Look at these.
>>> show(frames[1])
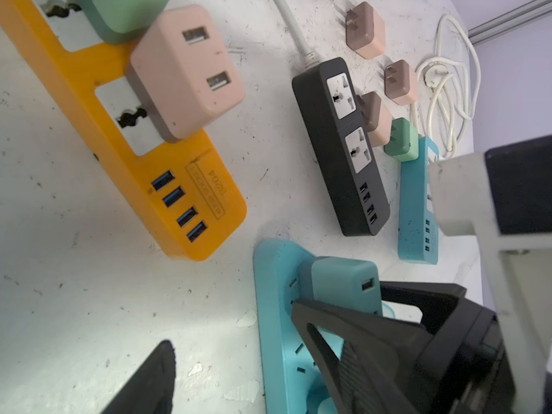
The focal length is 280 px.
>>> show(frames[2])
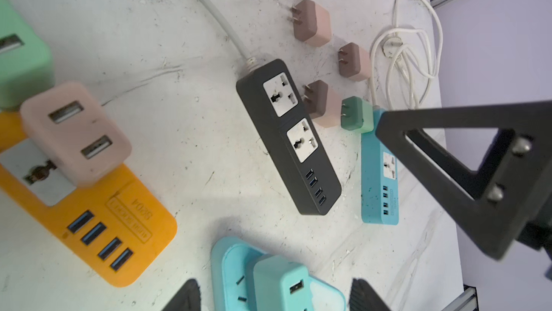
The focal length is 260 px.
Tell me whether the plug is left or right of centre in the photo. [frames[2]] left
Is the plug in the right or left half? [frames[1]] left
